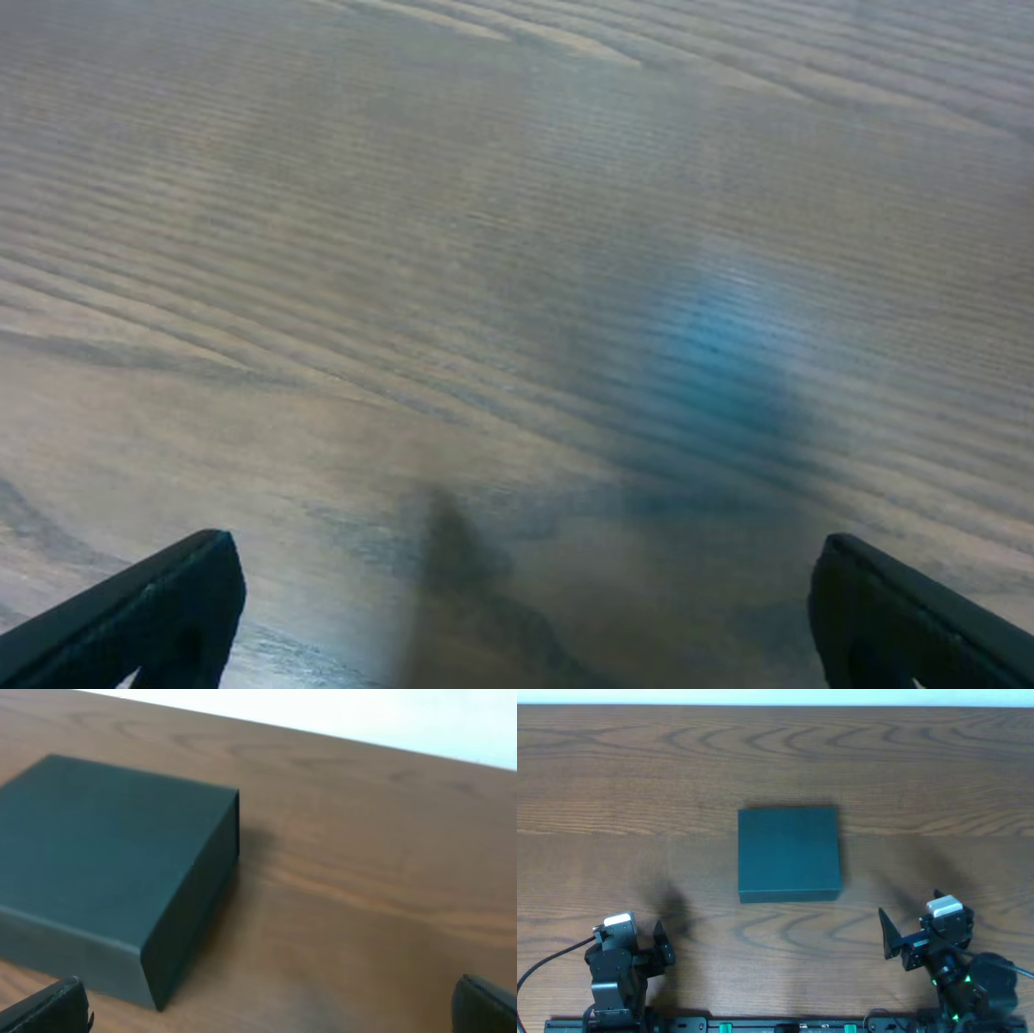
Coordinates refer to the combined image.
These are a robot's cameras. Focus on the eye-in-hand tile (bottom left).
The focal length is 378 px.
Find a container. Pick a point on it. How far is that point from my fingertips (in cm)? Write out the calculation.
Where the fingertips would meet: at (263, 1005), depth ≈ 9.5 cm
Container: at (71, 881), depth ≈ 25.4 cm
Ahead = object depth - fingertip depth = 25.4 - 9.5 = 15.9 cm
Right of the fingertips ≈ -13.1 cm
Down from the fingertips ≈ -2.5 cm
Straight-line distance = sqrt(ahead^2 + right^2 + down^2) = sqrt(15.9^2 + (-13.1)^2 + (-2.5)^2) = 20.8 cm
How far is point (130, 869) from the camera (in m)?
0.265
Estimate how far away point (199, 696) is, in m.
0.664
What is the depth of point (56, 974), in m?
0.285
